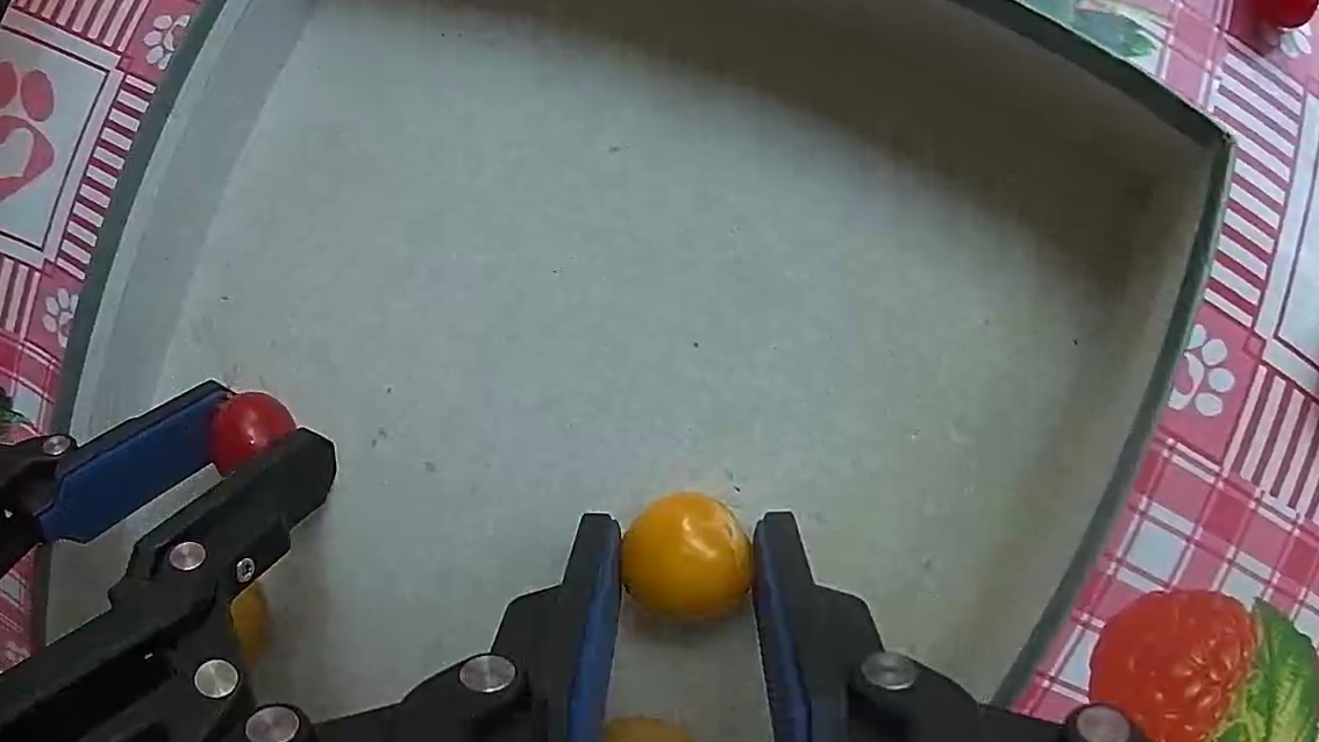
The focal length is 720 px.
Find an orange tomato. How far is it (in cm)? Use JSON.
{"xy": [684, 548], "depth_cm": 11.3}
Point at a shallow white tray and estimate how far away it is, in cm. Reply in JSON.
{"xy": [574, 191], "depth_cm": 13.9}
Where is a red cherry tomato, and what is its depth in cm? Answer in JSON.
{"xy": [250, 422], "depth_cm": 13.2}
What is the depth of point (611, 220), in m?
0.137
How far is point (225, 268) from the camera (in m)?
0.157
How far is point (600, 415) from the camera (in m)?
0.136
